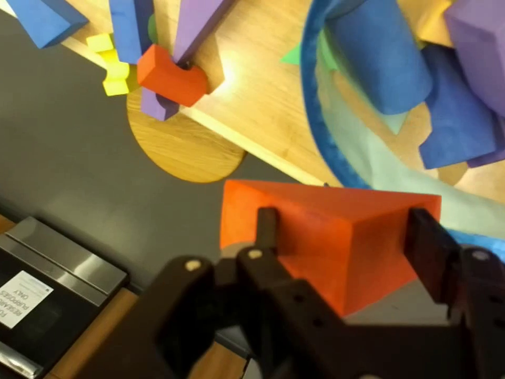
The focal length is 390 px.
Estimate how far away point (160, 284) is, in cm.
10.4
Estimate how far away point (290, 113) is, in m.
0.495
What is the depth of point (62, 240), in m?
2.337
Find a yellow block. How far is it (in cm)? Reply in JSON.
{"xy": [120, 83], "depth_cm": 50.3}
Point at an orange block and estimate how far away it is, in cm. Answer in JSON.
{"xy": [176, 83], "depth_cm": 45.8}
